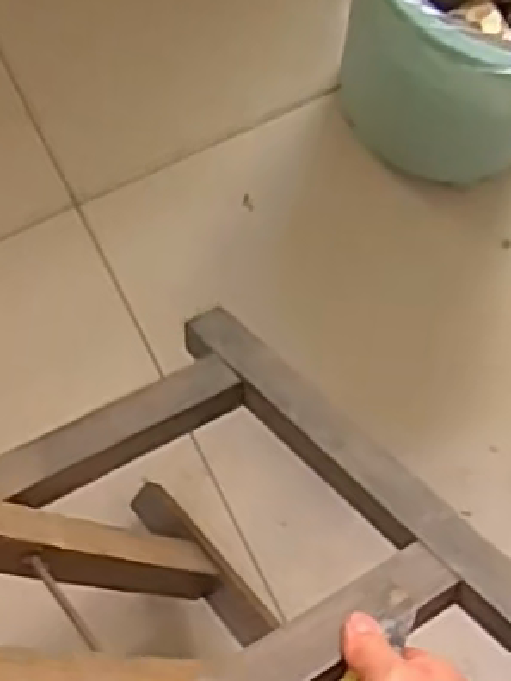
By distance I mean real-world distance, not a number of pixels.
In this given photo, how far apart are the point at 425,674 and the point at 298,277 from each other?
42.2cm

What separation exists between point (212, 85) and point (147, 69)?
0.184 feet

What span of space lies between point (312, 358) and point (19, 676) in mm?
433

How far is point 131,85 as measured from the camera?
32.95 inches

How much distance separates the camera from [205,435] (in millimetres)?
745

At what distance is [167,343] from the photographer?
764mm

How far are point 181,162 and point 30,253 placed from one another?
0.474ft

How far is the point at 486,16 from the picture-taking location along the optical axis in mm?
688

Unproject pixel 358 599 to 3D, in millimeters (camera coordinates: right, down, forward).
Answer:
(53, 132, 495)

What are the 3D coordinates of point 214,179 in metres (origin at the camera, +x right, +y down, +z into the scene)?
(-0.034, -0.130, 0.816)

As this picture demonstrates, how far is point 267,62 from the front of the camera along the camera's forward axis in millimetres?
842

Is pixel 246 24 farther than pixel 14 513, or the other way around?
pixel 246 24

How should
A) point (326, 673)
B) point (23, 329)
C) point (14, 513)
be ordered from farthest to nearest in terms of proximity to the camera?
1. point (23, 329)
2. point (14, 513)
3. point (326, 673)

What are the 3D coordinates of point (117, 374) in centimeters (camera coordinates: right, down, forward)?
(-10.7, 2.6, 75.8)

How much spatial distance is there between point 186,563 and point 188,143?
0.364m

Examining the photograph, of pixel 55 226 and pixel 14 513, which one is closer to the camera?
pixel 14 513

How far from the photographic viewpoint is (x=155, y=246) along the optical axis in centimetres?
79.4

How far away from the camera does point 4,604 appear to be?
728 millimetres

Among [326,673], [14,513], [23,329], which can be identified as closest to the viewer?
[326,673]

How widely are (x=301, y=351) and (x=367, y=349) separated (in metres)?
0.052

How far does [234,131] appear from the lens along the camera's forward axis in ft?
2.716

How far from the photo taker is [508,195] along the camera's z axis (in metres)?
0.827
